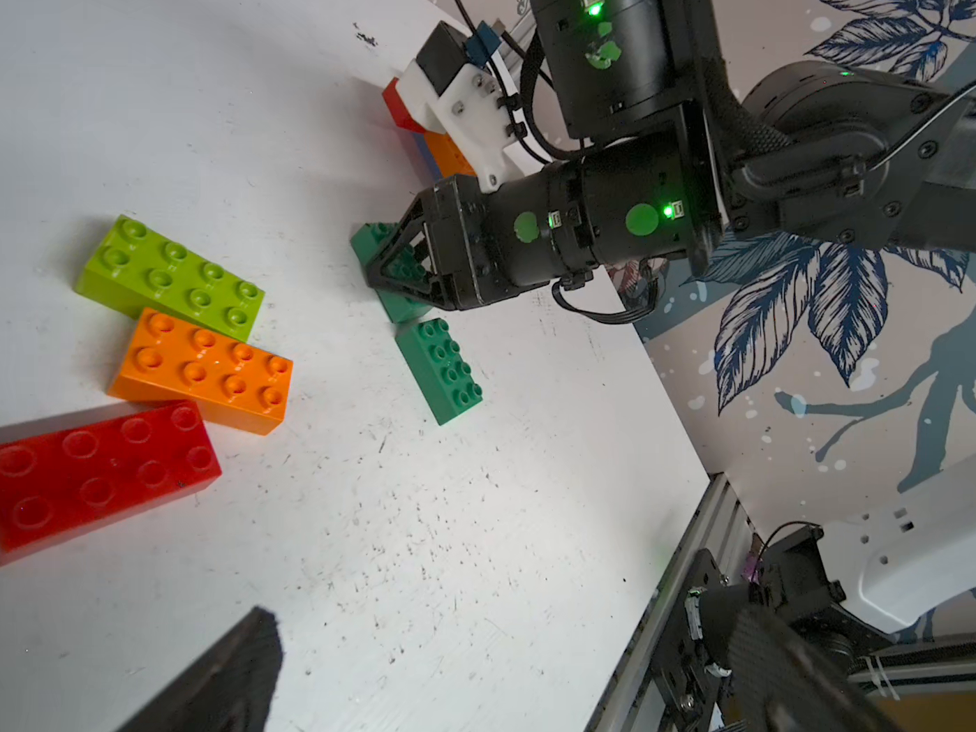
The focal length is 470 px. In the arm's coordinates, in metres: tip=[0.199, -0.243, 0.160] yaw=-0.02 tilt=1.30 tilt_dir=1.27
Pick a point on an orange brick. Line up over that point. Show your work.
Orange brick: pixel (183, 361)
Going straight down, the gripper lands at: (212, 704)
Gap right in the picture: about -0.062 m
Gap up in the picture: about 0.106 m
Picture right, in the arm's axes = (cos(yaw), sin(yaw)) = (cos(-0.02), sin(-0.02)) = (1.000, -0.020)
Picture up, in the arm's axes = (-sin(yaw), cos(yaw)) = (0.020, 1.000)
Move = gap right * picture right + gap up * picture up = -0.062 * (1.000, -0.020) + 0.106 * (0.020, 1.000) = (-0.060, 0.107) m
Target = tip + move = (0.199, -0.243) + (-0.060, 0.107) = (0.139, -0.136) m
Length of the move = sqrt((-0.060)^2 + 0.107^2) = 0.123 m
Lined up before moving (within 0.02 m)? 0.123 >= 0.02, so no
